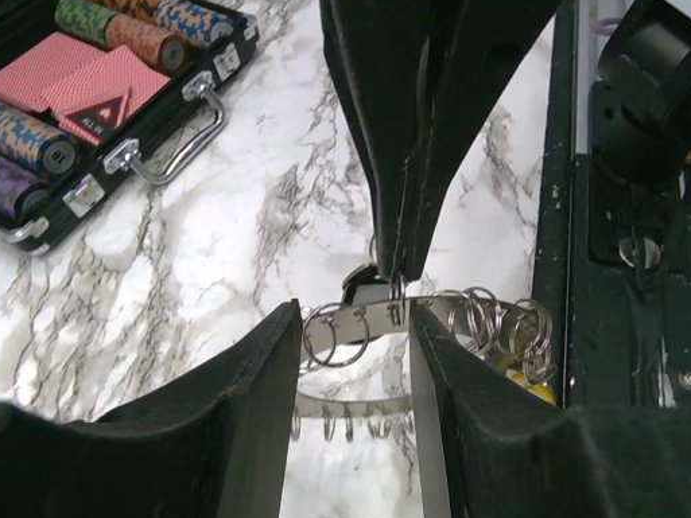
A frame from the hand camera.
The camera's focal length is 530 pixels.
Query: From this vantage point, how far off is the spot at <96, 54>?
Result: About 51.7 cm
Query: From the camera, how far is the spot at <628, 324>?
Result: About 35.9 cm
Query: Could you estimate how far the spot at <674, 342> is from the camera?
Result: About 34.7 cm
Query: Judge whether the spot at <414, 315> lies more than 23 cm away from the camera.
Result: No
